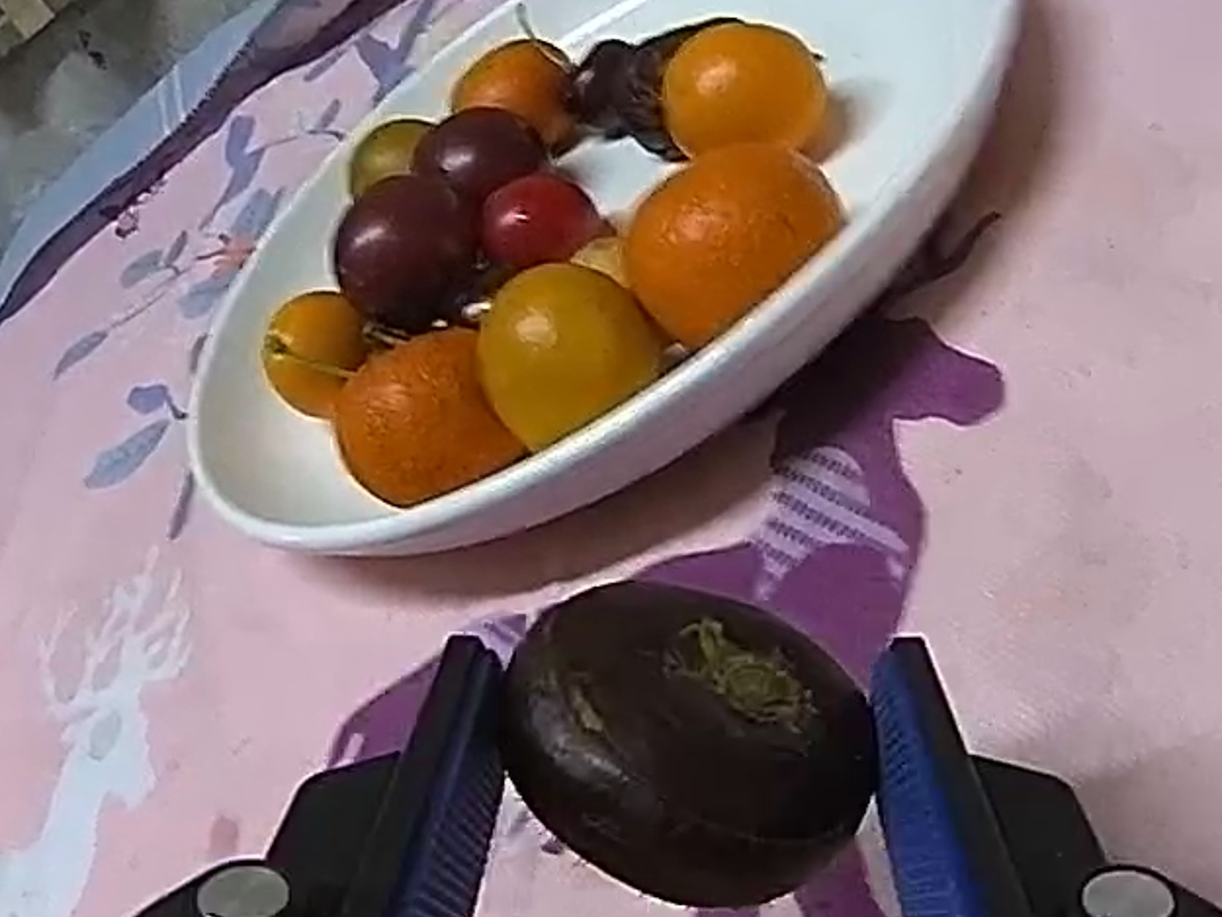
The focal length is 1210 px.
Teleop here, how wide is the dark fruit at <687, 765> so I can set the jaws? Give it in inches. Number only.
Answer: 1.5
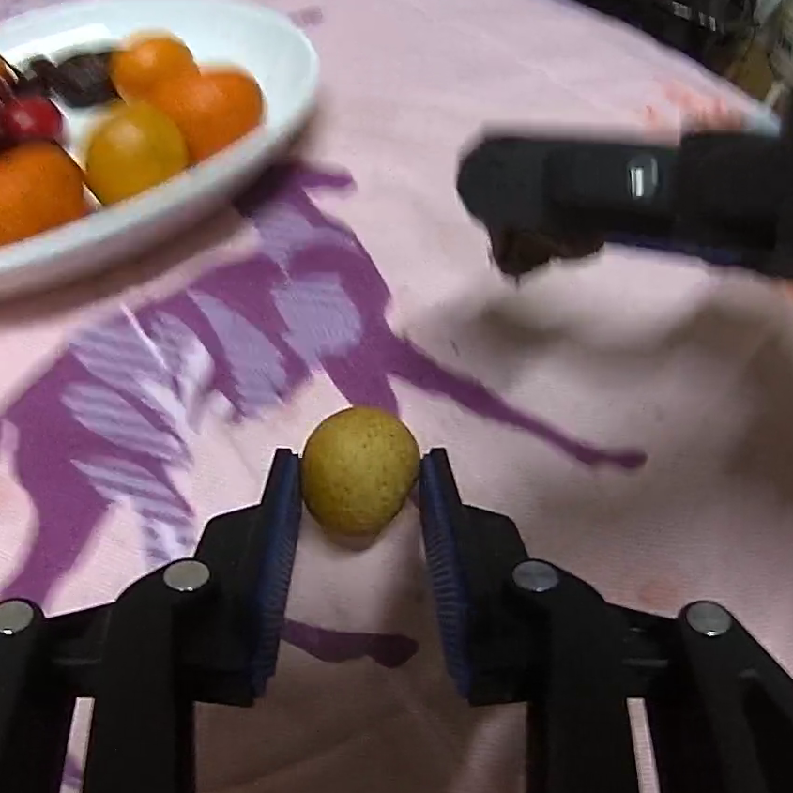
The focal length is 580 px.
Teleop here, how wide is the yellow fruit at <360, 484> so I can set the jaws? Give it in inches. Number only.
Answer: 1.0
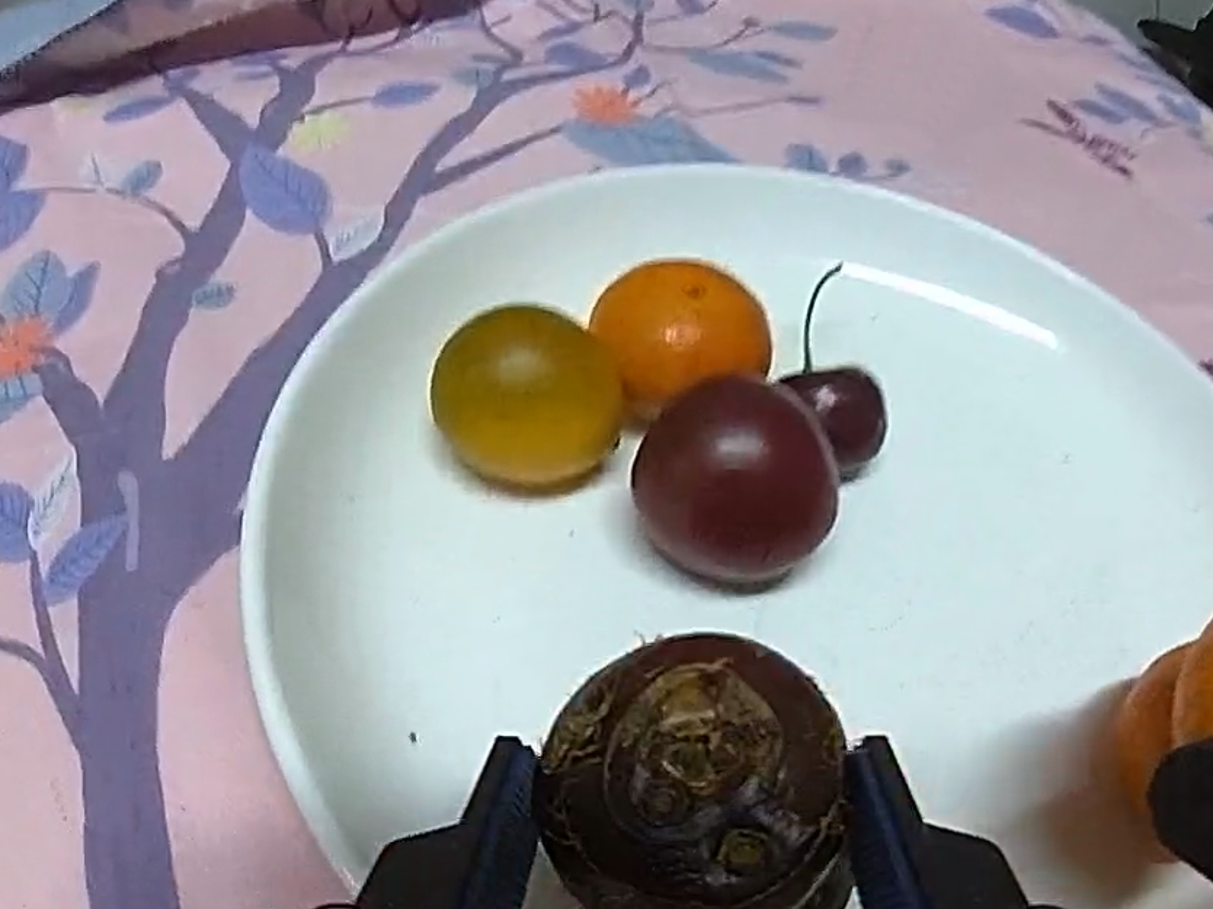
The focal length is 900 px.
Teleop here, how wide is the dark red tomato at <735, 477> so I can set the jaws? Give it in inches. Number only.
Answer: 1.6
